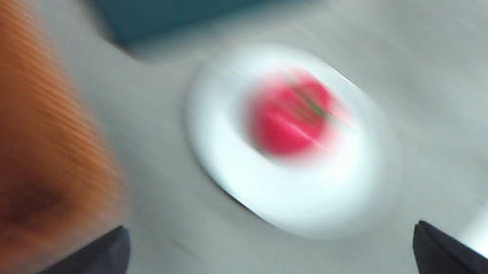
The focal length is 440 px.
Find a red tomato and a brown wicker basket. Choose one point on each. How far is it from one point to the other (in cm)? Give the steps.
Red tomato: at (290, 110), depth ~ 37.4 cm
Brown wicker basket: at (41, 193), depth ~ 31.7 cm
Gap in the image plane ~ 19.2 cm
Depth gap = 37.4 - 31.7 = 5.7 cm
Distance = sqrt(gap in the image plane**2 + depth gap**2) = sqrt(19.2**2 + 5.7**2) = 20.0 cm
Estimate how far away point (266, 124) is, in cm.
37.5
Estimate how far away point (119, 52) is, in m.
0.41
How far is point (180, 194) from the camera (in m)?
0.36
